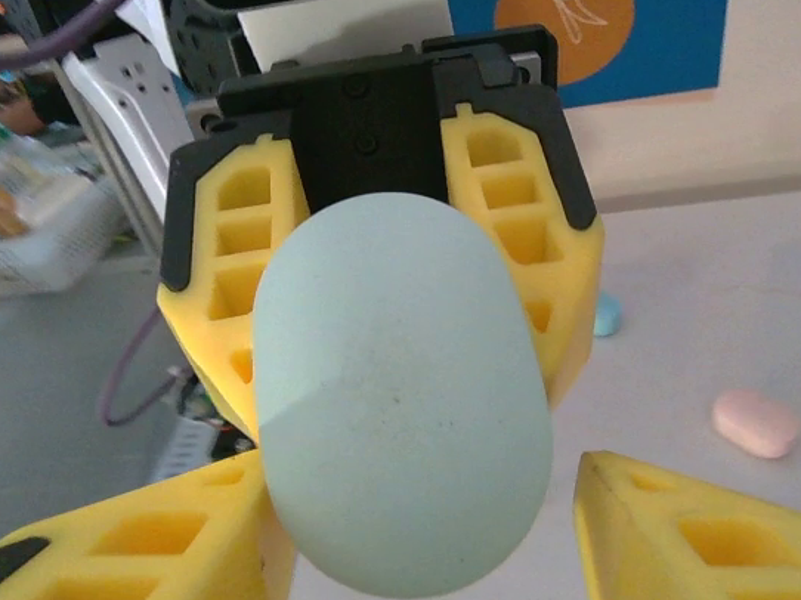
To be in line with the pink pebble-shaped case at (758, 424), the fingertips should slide 24.1cm to the right.
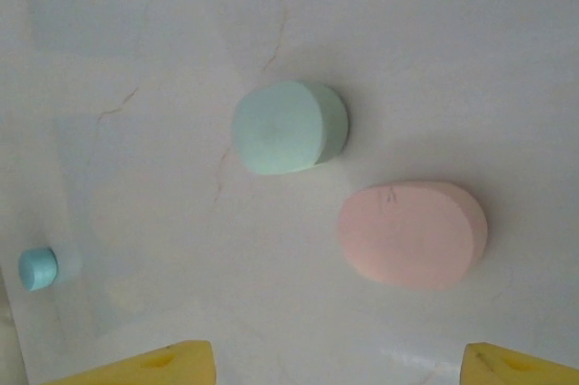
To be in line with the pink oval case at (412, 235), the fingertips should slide 2.8cm to the right.
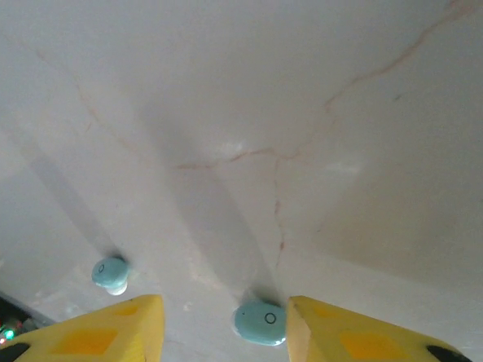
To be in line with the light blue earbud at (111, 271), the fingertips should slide 5.8cm to the left.
